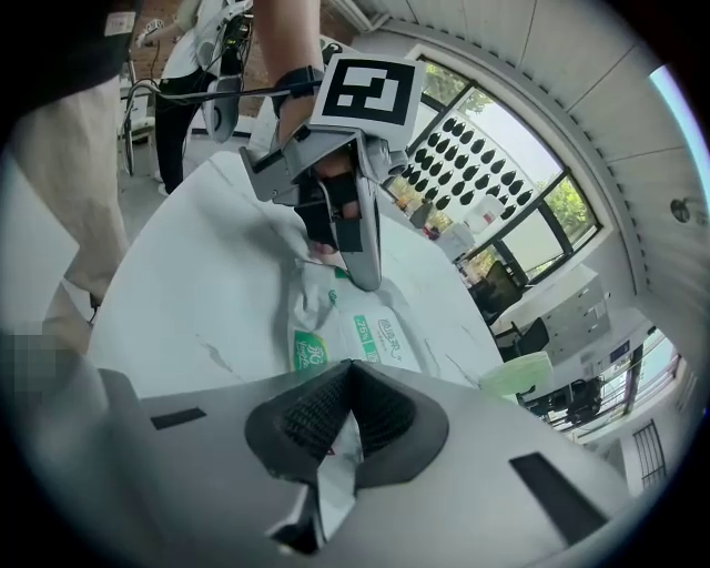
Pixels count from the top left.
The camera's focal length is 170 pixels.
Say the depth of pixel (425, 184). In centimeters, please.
It's roughly 216.7 cm from the lens.
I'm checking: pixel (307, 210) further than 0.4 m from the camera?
No
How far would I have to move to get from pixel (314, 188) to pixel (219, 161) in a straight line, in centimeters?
~20.2 cm
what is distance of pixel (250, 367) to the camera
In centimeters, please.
Close to 8.9 cm.
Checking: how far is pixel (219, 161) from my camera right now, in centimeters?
About 17.8 cm from the camera.
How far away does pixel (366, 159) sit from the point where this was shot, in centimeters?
It's roughly 10.2 cm from the lens.
